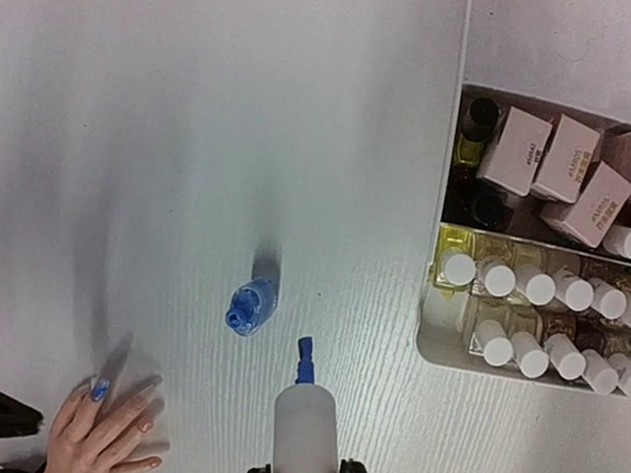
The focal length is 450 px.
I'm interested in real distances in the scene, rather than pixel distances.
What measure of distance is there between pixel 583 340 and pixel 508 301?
54 mm

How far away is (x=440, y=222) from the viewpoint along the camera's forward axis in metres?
0.245

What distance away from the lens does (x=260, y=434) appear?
1.040ft

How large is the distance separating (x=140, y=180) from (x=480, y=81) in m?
0.247

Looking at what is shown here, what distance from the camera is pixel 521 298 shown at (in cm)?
23.3

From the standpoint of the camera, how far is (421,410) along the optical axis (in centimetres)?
28.8

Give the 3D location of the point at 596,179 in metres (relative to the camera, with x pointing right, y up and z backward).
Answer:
(0.135, 0.029, -0.186)

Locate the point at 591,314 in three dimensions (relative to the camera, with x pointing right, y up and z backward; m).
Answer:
(0.160, -0.043, -0.224)

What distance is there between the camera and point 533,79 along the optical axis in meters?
0.249

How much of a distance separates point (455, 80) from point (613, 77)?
10.9cm

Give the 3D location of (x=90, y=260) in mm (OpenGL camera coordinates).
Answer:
(-183, -18, -335)

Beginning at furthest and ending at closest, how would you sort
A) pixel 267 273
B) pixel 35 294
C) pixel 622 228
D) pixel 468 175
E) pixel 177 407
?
1. pixel 35 294
2. pixel 177 407
3. pixel 267 273
4. pixel 468 175
5. pixel 622 228

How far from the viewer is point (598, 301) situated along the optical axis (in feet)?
0.644

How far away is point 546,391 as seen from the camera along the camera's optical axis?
0.877 feet

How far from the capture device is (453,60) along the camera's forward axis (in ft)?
0.858

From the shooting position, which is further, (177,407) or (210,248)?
(177,407)

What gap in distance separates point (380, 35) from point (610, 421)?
0.312 metres

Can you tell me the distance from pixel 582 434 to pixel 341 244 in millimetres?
224

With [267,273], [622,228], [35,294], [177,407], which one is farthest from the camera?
[35,294]

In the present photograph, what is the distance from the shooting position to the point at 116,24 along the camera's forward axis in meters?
0.311

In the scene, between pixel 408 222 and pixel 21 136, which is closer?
pixel 408 222

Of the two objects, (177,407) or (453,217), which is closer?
(453,217)

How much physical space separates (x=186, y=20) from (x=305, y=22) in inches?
3.59
